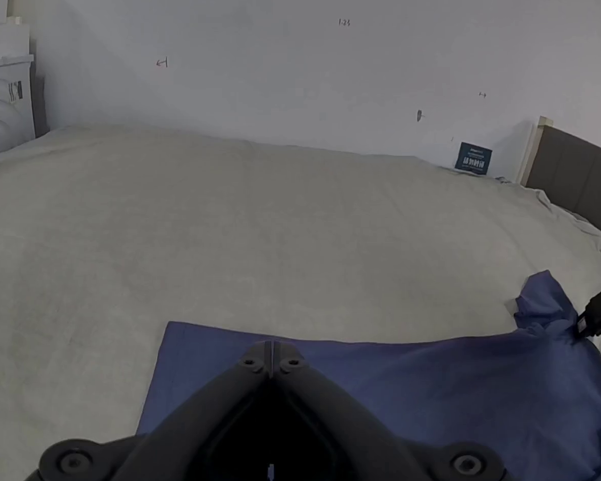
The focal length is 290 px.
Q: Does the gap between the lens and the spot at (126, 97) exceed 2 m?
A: No.
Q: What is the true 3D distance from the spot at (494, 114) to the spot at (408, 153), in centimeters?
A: Approximately 44.2 cm.
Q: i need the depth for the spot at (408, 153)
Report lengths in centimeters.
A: 105.1 cm, roughly.
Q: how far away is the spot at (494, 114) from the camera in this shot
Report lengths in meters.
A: The spot at (494, 114) sits about 0.960 m away.
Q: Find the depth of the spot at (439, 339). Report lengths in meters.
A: 0.301 m.
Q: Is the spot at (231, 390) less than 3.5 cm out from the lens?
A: No.
